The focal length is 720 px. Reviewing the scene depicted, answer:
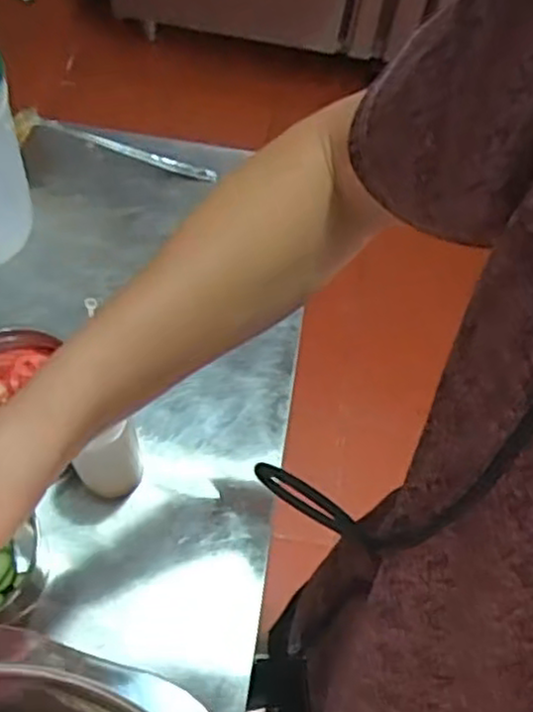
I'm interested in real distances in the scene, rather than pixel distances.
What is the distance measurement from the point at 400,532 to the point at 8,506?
198mm

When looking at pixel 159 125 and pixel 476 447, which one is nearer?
pixel 476 447

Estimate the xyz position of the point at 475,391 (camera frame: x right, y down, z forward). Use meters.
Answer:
(0.089, 0.016, 0.316)

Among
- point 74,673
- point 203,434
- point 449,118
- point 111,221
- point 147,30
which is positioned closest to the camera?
point 449,118

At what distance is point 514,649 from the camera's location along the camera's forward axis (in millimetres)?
283

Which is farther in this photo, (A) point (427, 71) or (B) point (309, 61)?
(B) point (309, 61)

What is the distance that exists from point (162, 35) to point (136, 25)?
0.067 m

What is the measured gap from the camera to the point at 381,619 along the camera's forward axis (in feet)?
1.168

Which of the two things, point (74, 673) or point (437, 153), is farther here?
point (74, 673)

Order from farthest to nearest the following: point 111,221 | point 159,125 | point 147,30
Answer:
point 159,125 > point 147,30 > point 111,221

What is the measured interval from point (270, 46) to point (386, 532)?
1.742 metres

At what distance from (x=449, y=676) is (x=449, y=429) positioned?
11.2 cm

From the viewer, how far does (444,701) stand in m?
0.318

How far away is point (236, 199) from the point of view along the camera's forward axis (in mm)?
425

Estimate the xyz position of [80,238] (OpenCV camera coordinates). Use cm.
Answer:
(-22.6, -14.0, 88.7)

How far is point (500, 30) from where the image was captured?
282 mm

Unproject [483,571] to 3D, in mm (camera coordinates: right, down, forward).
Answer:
(89, 89, 295)

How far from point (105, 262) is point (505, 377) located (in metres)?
0.655

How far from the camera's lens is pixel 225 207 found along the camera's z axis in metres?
0.425

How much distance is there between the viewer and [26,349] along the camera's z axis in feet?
2.465

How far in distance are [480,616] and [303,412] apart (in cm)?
50.4

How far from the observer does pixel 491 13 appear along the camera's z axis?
290 millimetres

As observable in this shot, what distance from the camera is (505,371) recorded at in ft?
0.964
